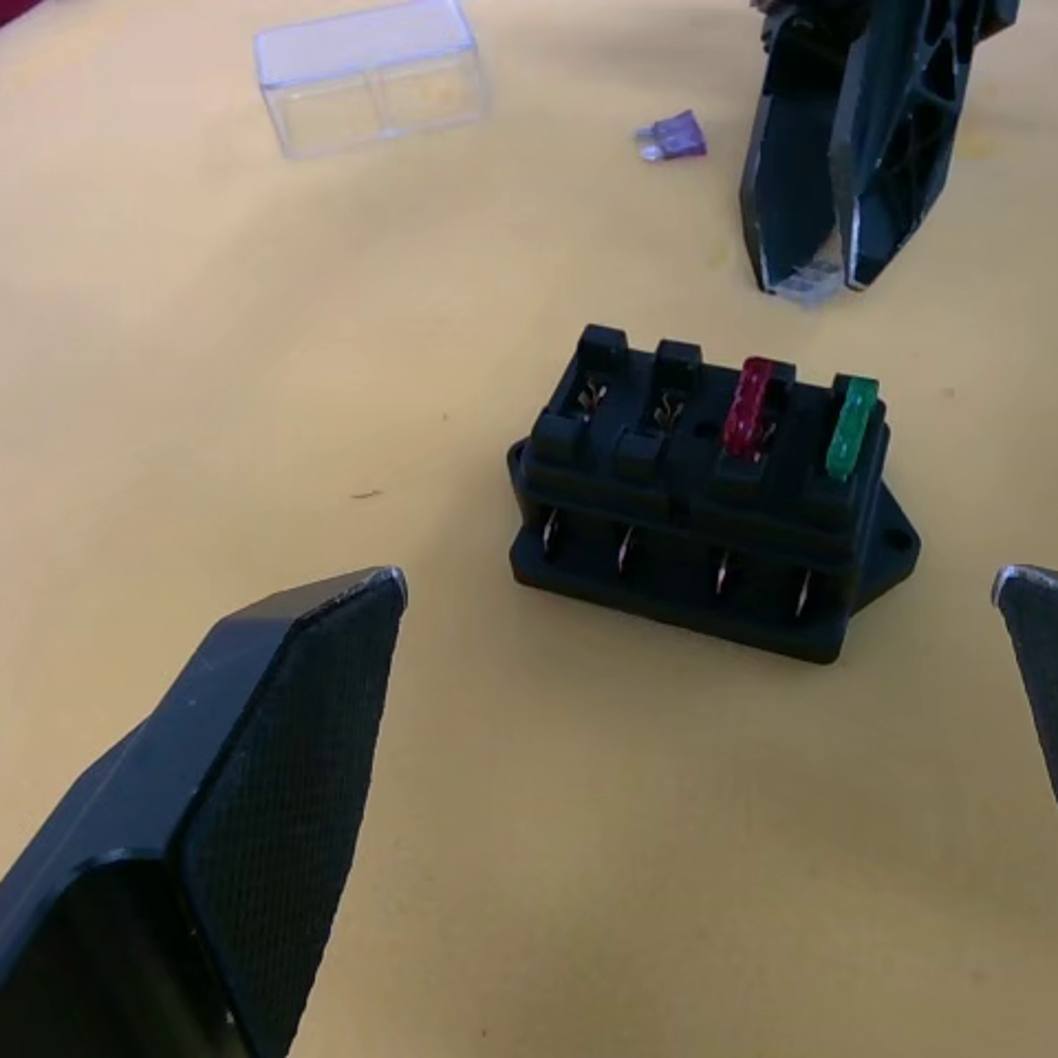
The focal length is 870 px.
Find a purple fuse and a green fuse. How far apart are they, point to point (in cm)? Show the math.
Purple fuse: at (668, 137), depth ≈ 25.7 cm
Green fuse: at (856, 426), depth ≈ 14.1 cm
Gap in the image plane ≈ 10.2 cm
Depth gap = 25.7 - 14.1 = 11.6 cm
Total distance = sqrt(gap in the image plane^2 + depth gap^2) = sqrt(10.2^2 + 11.6^2) = 15.4 cm
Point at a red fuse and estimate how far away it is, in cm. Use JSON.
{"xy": [752, 406], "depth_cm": 14.4}
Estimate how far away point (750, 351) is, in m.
0.210
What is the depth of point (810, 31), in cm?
22.0
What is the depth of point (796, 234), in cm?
22.2
